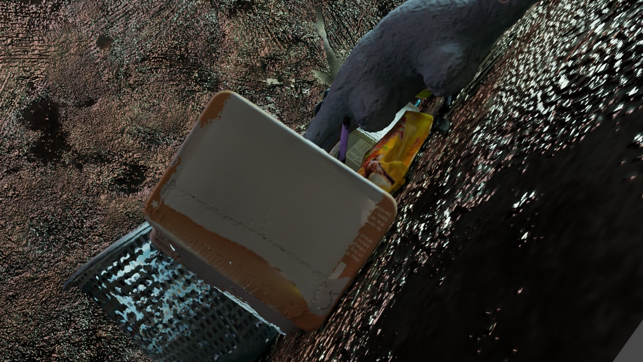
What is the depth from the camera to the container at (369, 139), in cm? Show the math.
Opposite edges: (346, 165), (410, 102)
Physical size parallel to the image plane ≈ 13.0 cm
Size in pixels = √((410 − 346)² + (165 − 102)²) = 90 px
Focal length ≈ 460 px
Depth = focal length × physical size ÷ size in pixels = 460 × 13.0 ÷ 90 = 66.4 cm
